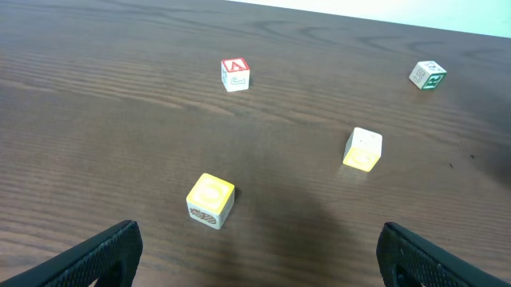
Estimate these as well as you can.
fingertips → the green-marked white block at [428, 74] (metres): 0.390
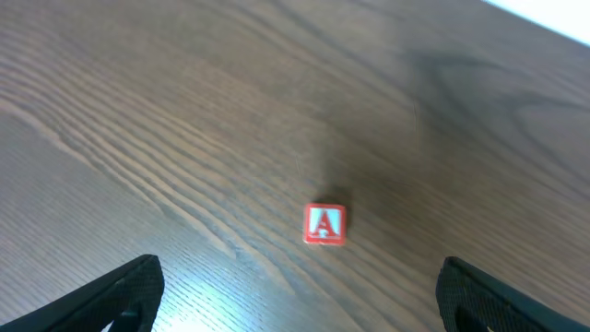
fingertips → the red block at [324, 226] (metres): 0.135
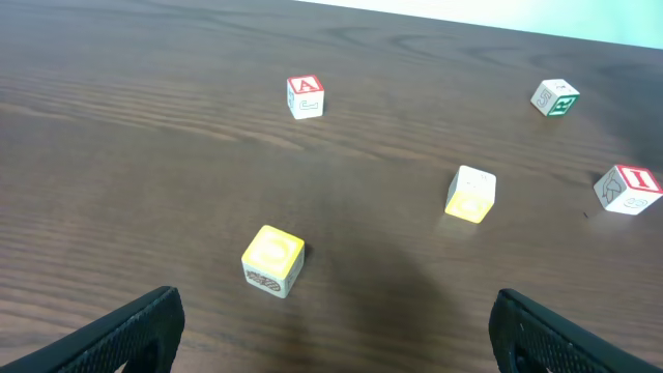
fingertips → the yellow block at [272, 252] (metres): 0.118
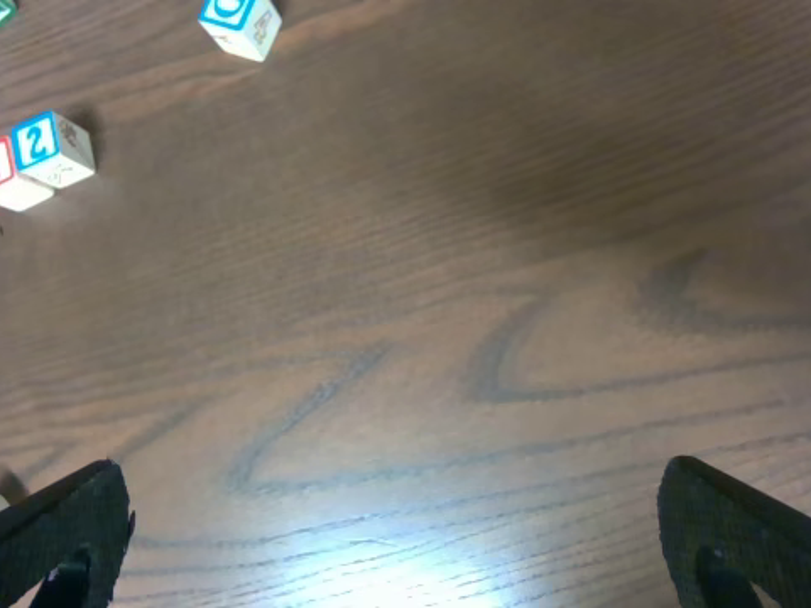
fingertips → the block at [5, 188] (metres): 0.331
